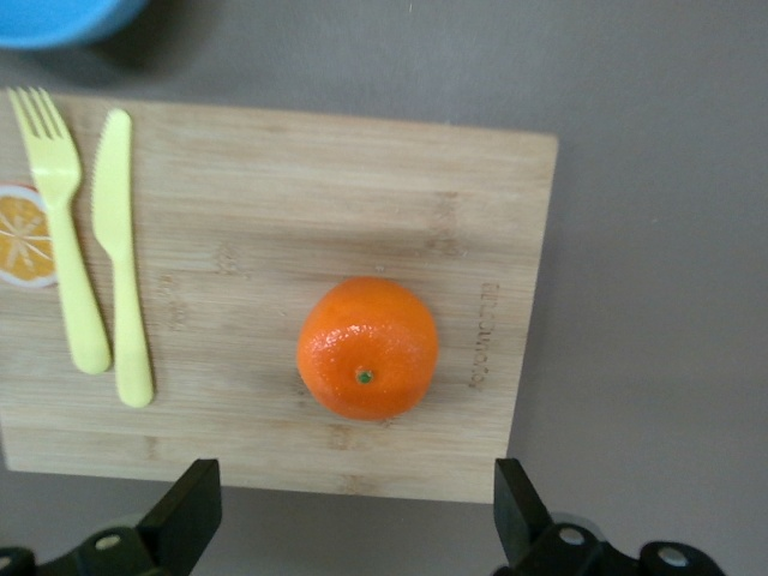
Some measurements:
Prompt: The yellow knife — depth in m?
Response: Roughly 0.257 m.

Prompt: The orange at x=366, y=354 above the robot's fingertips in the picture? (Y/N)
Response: Y.

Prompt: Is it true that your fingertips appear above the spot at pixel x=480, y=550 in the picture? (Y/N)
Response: Y.

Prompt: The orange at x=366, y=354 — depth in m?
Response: Roughly 0.222 m.

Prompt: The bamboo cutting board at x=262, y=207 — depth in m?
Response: Roughly 0.258 m.

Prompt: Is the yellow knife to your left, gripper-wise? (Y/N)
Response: Y

